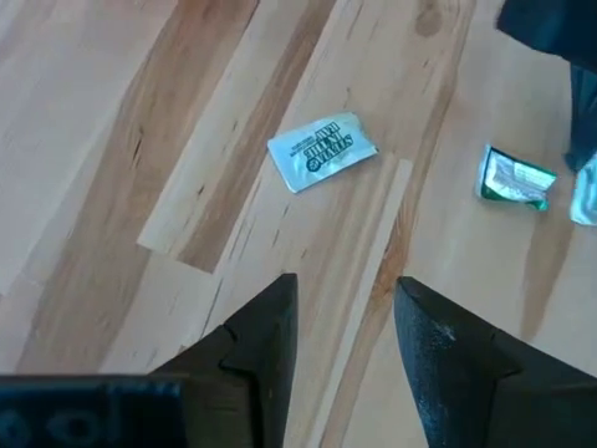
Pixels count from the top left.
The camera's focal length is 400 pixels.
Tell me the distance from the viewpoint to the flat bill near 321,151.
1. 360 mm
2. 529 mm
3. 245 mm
3
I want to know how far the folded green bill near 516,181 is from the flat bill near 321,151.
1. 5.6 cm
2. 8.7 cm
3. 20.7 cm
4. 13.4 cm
4
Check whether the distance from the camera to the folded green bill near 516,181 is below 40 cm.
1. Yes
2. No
1
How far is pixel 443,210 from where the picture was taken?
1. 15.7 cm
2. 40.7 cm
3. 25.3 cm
3
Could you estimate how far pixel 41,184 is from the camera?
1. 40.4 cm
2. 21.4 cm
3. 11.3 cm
2
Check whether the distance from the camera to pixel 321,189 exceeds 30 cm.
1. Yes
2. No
2
